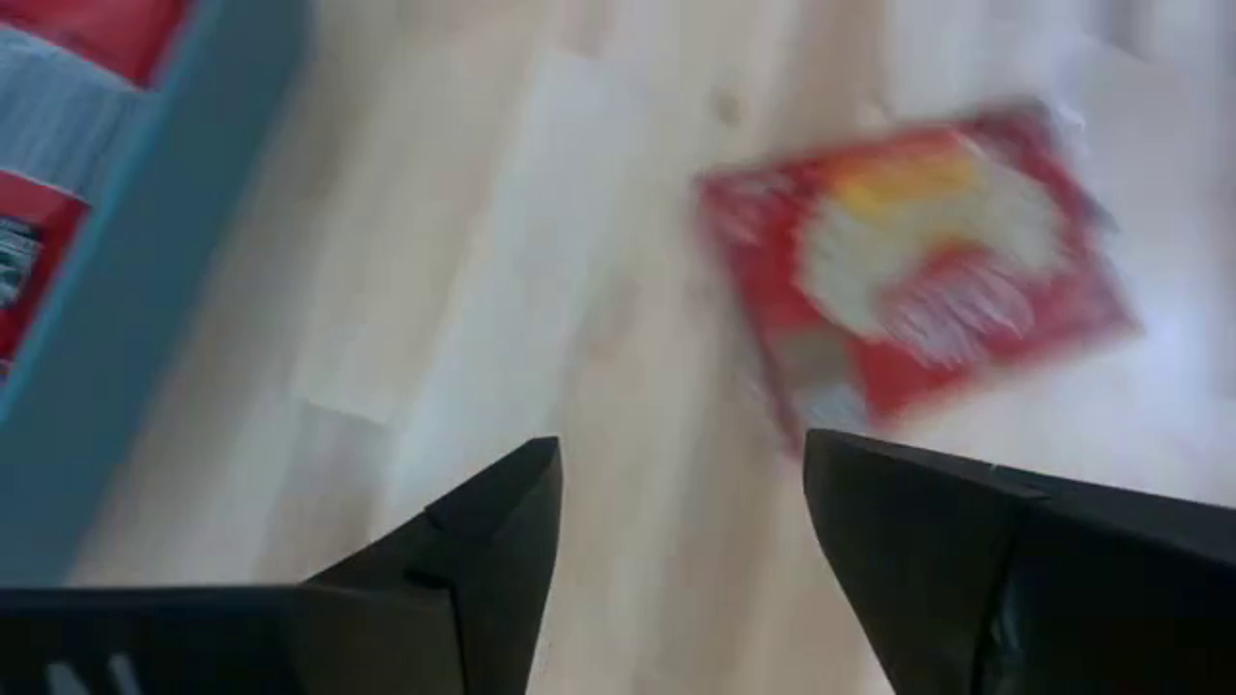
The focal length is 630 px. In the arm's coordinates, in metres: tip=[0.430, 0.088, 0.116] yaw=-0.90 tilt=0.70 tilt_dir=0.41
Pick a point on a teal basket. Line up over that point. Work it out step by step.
Teal basket: pixel (122, 298)
Going straight down, the gripper lands at: (588, 510)
Error right in the picture ≈ -0.125 m
Error up in the picture ≈ 0.045 m
Picture right, in the arm's axes = (cos(yaw), sin(yaw)) = (cos(-0.90), sin(-0.90)) = (0.622, -0.783)
Picture up, in the arm's axes = (-sin(yaw), cos(yaw)) = (0.783, 0.622)
Move = error right * picture right + error up * picture up = -0.125 * (0.622, -0.783) + 0.045 * (0.783, 0.622) = (-0.043, 0.126) m
Target = tip + move = (0.430, 0.088) + (-0.043, 0.126) = (0.387, 0.214) m
Distance to move = sqrt((-0.043)^2 + 0.126^2) = 0.133 m
Lined up before moving (within 0.02 m)? 0.133 >= 0.02, so no
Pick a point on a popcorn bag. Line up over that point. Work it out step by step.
Popcorn bag: pixel (908, 242)
Going straight down, the gripper lands at: (588, 510)
Error right in the picture ≈ 0.123 m
Error up in the picture ≈ 0.102 m
Picture right, in the arm's axes = (cos(yaw), sin(yaw)) = (cos(-0.90), sin(-0.90)) = (0.622, -0.783)
Picture up, in the arm's axes = (-sin(yaw), cos(yaw)) = (0.783, 0.622)
Move = error right * picture right + error up * picture up = 0.123 * (0.622, -0.783) + 0.102 * (0.783, 0.622) = (0.156, -0.033) m
Target = tip + move = (0.430, 0.088) + (0.156, -0.033) = (0.586, 0.055) m
Distance to move = sqrt(0.156^2 + (-0.033)^2) = 0.159 m
Lined up before moving (within 0.02 m)? 0.159 >= 0.02, so no
